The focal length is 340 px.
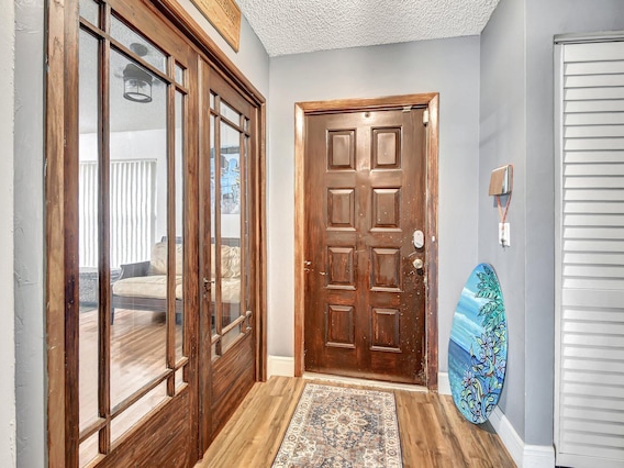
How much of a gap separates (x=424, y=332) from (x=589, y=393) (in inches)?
39.2

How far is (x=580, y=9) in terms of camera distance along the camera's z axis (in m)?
1.65

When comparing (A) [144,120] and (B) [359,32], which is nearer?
(A) [144,120]

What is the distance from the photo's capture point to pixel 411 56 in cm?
249

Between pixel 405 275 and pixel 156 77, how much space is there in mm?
2005

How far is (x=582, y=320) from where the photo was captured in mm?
1679

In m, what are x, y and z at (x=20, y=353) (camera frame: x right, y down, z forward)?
(-0.71, 0.29, 0.81)

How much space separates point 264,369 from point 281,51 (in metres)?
2.44

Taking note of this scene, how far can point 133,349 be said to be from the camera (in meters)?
1.29

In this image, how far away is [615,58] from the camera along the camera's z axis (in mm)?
1642

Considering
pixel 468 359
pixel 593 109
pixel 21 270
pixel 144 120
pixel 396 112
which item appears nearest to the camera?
pixel 21 270

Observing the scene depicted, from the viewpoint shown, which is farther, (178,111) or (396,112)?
(396,112)

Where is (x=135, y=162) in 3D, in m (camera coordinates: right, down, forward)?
(-0.68, -0.28, 1.30)

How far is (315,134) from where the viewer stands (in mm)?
2663

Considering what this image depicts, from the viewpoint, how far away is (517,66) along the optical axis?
1.79 m

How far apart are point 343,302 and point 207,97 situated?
67.6 inches

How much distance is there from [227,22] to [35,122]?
55.3 inches

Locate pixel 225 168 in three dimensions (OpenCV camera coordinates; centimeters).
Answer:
(-53, -40, 206)

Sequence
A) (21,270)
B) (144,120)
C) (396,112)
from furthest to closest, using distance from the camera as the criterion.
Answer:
1. (396,112)
2. (144,120)
3. (21,270)

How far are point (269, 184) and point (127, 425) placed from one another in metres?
1.85

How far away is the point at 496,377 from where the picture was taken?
1971mm

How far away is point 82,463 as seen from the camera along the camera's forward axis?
1052 millimetres
